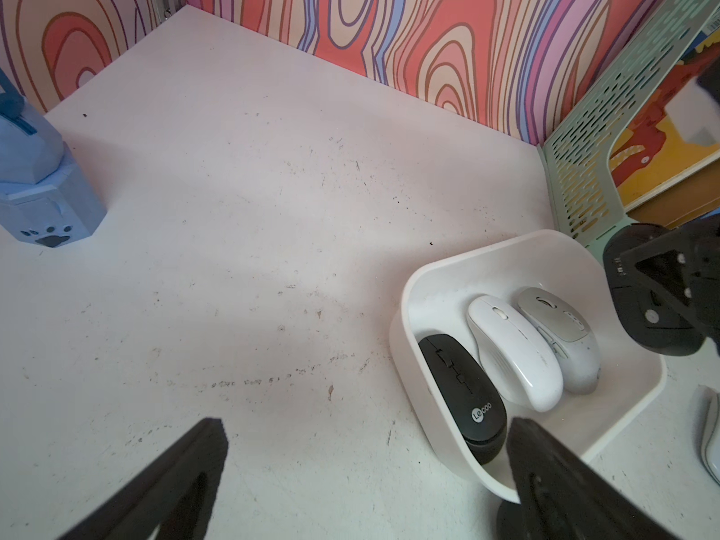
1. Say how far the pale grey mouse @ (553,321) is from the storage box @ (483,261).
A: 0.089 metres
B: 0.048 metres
A
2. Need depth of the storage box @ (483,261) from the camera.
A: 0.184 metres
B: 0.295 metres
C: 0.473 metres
B
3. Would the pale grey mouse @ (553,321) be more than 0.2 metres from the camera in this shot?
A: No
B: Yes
B
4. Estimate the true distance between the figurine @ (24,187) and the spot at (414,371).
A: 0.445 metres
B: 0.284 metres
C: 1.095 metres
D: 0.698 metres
B
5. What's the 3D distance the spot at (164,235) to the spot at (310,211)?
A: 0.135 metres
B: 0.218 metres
A
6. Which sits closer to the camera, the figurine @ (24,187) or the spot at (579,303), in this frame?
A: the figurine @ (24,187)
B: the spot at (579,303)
A
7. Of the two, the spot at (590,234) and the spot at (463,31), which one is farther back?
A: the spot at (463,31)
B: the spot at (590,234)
A
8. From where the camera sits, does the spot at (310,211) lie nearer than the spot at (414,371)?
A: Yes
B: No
B
